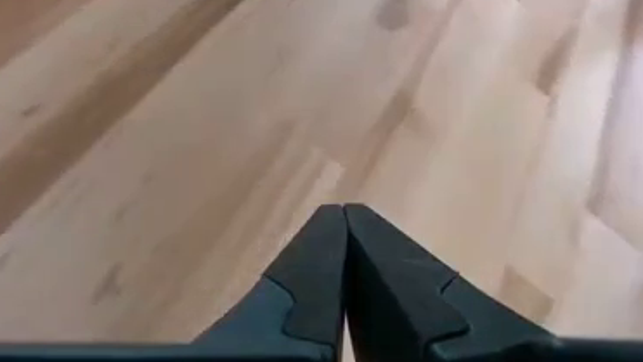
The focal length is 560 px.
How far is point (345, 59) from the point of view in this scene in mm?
286

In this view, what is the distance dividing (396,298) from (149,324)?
148 millimetres

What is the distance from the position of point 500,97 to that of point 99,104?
228 mm

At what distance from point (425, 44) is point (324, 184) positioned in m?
0.120

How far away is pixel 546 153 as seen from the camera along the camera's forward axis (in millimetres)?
335

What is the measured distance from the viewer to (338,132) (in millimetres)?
267

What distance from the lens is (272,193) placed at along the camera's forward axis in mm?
238

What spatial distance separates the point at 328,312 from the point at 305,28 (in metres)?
0.234

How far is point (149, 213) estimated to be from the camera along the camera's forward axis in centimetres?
20.9

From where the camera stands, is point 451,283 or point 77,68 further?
point 77,68

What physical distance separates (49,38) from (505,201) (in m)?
0.233

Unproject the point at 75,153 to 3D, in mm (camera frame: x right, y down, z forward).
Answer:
(-91, -10, 203)

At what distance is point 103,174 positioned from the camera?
0.206m

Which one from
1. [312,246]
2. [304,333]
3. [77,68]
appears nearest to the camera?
[304,333]

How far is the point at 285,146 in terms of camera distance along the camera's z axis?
0.818ft

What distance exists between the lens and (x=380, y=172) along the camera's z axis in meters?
0.270

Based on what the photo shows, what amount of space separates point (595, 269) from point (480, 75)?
12.5cm

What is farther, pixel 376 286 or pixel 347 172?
pixel 347 172

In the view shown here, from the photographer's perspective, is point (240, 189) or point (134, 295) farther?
point (240, 189)

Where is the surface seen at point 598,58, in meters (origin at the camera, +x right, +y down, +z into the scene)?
(0.199, -0.089, 0.406)

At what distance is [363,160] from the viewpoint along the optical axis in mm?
267

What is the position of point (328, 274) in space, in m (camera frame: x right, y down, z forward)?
(0.001, 0.012, 0.075)

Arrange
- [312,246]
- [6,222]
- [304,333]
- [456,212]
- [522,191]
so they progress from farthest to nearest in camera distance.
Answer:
[522,191] > [456,212] > [6,222] > [312,246] > [304,333]
